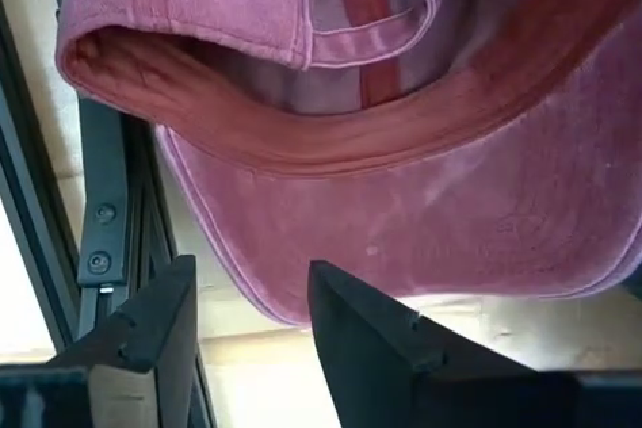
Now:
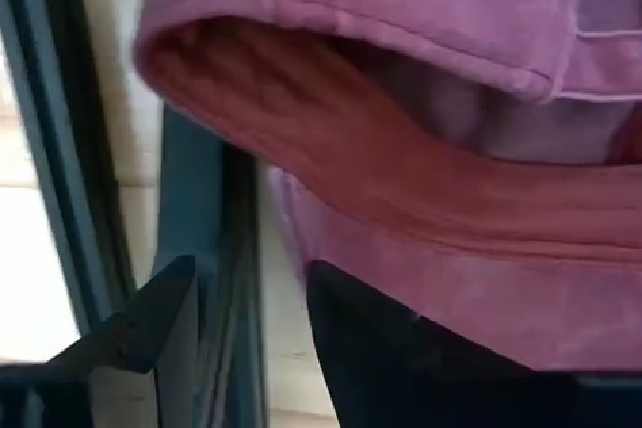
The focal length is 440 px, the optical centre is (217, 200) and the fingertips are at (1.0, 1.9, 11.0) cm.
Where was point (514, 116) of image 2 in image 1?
[300, 85]
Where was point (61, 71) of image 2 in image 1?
[6, 94]
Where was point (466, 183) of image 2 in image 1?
[286, 131]
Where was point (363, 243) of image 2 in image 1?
[229, 176]
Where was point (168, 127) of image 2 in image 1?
[85, 123]
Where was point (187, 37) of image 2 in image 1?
[89, 51]
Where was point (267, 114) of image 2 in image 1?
[150, 94]
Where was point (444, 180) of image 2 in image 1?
[272, 130]
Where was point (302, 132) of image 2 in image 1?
[174, 103]
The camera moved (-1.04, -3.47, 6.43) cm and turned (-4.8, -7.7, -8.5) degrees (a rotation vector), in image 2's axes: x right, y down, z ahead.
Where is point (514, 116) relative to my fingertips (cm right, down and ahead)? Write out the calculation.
In image 1: (300, 85)
Lens distortion: small
Without the rotation = (300, 85) rotated by (4.8, 7.7, 8.5) degrees = (386, 59)
Disparity in x = 386 - 514 = -128 px
Pixels from centre = 386 - 217 = 169 px
Depth = (focal length * move right - pixels from centre * move ahead) / disparity = (440 * (-1.04) - 169 * 6.43) / (-128) = (-457.6 - 1086.67) / (-128) = -1544.27 / (-128) = 12.1 cm
Right of the camera = (x - centre x) * depth / focal length = (514 - 217) * 12.1 / 440 = 8.2 cm
Down from the camera = (y - centre y) * depth / focal length = (116 - 200) * 12.1 / 440 = -2.3 cm
From the fingertips = (right, down, depth) - fingertips = (8.2, -2.3, 12.1) - (1.0, 1.9, 11.0) = (7.2, -4.2, 1.1) cm
Would the fingertips close on that exact spot? no
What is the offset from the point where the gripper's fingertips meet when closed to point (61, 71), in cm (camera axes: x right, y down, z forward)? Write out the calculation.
In image 1: (6, 94)
Lens distortion: small
Without the rotation = (6, 94) rotated by (4.8, 7.7, 8.5) degrees = (90, 35)
Disparity in y = 35 - 71 = -36 px
Pixels from centre = 35 - 200 = -165 px
Depth = (focal length * move down - pixels from centre * move ahead) / disparity = (440 * (-3.47) - (-165) * 6.43) / (-36) = (-1526.8 - (-1060.95)) / (-36) = -465.85 / (-36) = 12.9 cm
Right of the camera = (x - centre x) * depth / focal length = (61 - 217) * 12.9 / 440 = -4.6 cm
Down from the camera = (y - centre y) * depth / focal length = (71 - 200) * 12.9 / 440 = -3.8 cm
From the fingertips = (right, down, depth) - fingertips = (-4.6, -3.8, 12.9) - (1.0, 1.9, 11.0) = (-5.6, -5.7, 1.9) cm
Would the fingertips close on that exact spot? no
